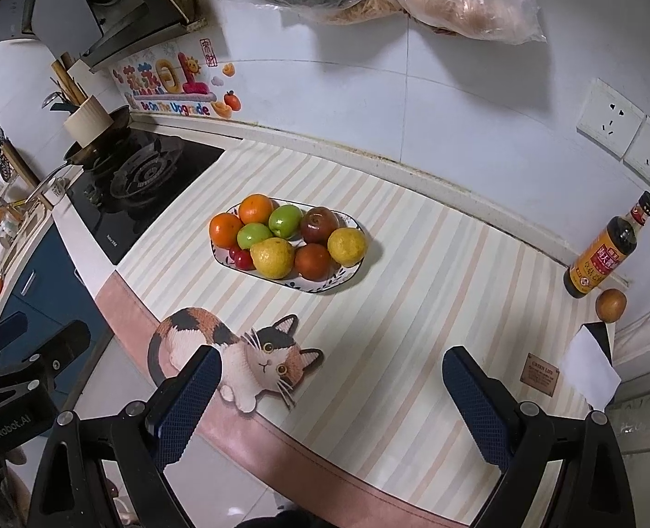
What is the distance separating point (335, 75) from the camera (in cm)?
41.9

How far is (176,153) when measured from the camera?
2.021 ft

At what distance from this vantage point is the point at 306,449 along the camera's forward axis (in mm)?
319

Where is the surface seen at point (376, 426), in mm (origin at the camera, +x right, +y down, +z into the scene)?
(67, 213, 327)

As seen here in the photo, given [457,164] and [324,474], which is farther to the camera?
[457,164]

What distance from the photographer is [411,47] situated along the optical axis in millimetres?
306

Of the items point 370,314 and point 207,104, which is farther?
point 207,104

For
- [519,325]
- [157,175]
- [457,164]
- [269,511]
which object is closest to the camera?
[519,325]

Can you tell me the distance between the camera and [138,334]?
0.43 m

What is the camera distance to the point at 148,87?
0.72 metres

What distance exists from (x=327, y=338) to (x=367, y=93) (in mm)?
404

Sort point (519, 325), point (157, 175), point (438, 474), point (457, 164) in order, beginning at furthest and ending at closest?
point (157, 175), point (457, 164), point (519, 325), point (438, 474)

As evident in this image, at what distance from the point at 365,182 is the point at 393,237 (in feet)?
0.48

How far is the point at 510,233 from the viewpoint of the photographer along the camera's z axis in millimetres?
450

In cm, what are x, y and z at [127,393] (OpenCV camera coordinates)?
(-102.9, 66.5, 110.2)

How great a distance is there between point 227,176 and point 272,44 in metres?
0.32

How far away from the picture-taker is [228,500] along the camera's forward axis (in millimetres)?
836

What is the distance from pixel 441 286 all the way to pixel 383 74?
35.1 cm

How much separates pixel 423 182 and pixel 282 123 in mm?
342

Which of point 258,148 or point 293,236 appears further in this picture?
point 258,148

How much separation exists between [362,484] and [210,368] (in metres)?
0.32

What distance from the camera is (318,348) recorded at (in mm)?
394

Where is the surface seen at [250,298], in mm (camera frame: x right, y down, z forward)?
(-119, 56, 445)
